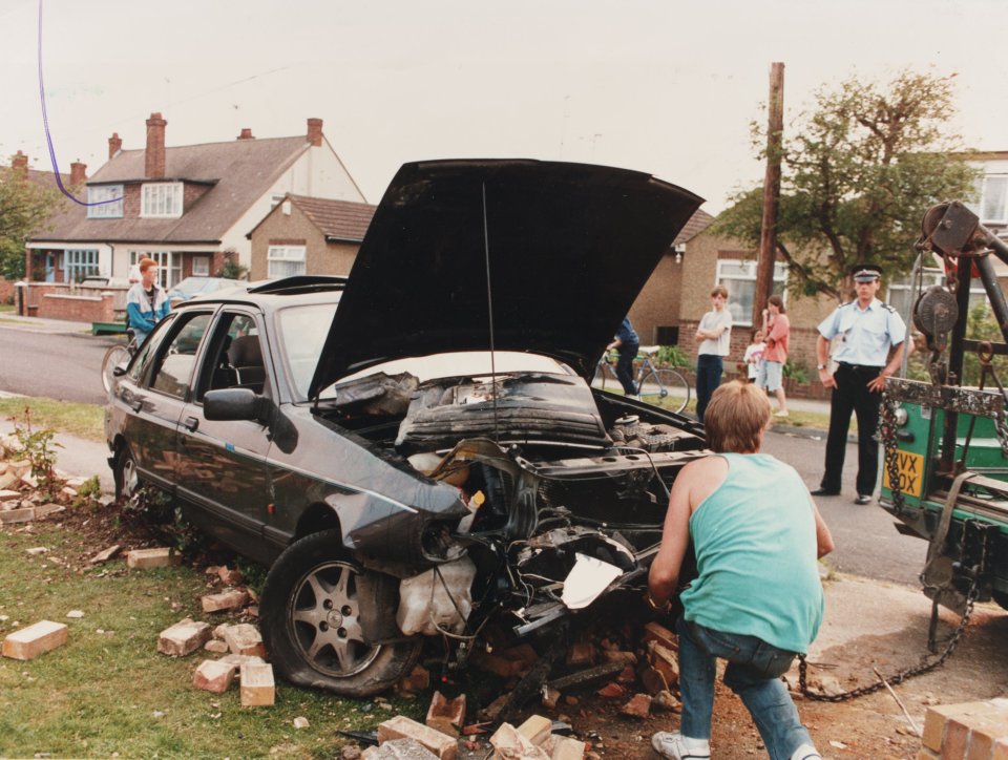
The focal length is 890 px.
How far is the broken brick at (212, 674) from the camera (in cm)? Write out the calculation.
Edges: (192, 676), (235, 676)
True span: about 18.7 cm
Span in the image = 235 - 192 = 43 px
Distance from the camera = focal length * true span / span in the image = 890 * 18.7 / 43 = 387.0 cm
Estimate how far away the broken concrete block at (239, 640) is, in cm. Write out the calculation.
Edges: (214, 634), (262, 639)
True span: about 22.6 cm
Span in the image = sqrt((262 - 214)^2 + (639 - 634)^2) = 48 px
Distance from the camera = focal length * true span / span in the image = 890 * 22.6 / 48 = 419.0 cm
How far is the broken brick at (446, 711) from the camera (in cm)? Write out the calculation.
Edges: (462, 693), (452, 736)
True span: about 18.0 cm
Span in the image = sqrt((462 - 452)^2 + (736 - 693)^2) = 44 px
Distance from the camera = focal length * true span / span in the image = 890 * 18.0 / 44 = 364.1 cm
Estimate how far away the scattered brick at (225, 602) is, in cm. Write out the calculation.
Edges: (201, 604), (249, 596)
True span: about 25.9 cm
Span in the image = sqrt((249 - 201)^2 + (604 - 596)^2) = 49 px
Distance from the camera = focal length * true span / span in the image = 890 * 25.9 / 49 = 470.4 cm
